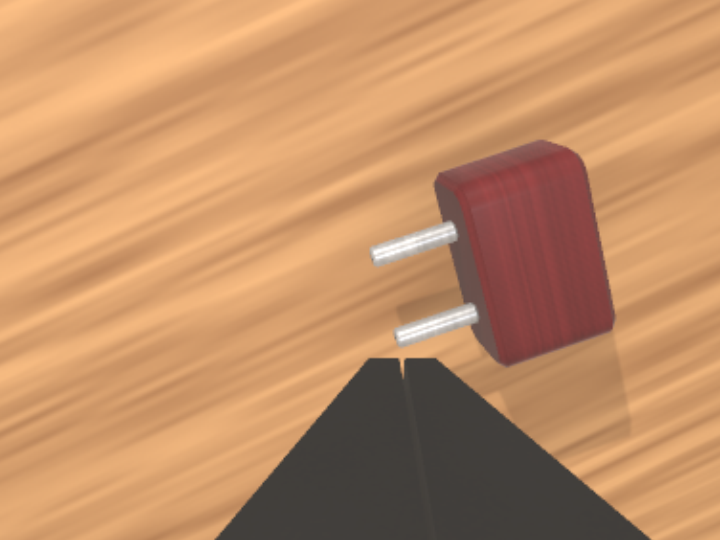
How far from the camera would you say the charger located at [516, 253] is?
0.15 m
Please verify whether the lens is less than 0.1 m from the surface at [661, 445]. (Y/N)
N
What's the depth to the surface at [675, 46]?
0.17 m
